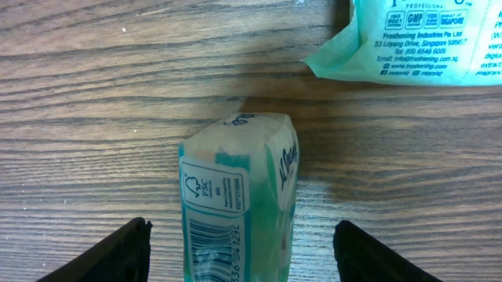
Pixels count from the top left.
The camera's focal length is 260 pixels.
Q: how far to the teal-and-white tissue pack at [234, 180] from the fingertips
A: 1.6 inches
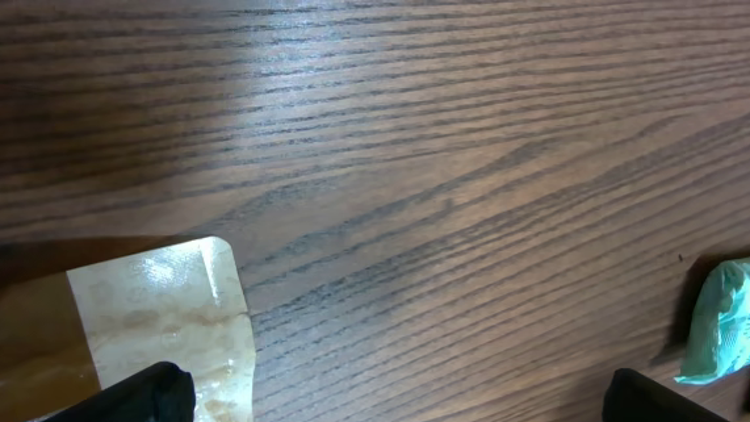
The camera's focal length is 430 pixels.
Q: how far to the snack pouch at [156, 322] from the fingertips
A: 3.0 inches
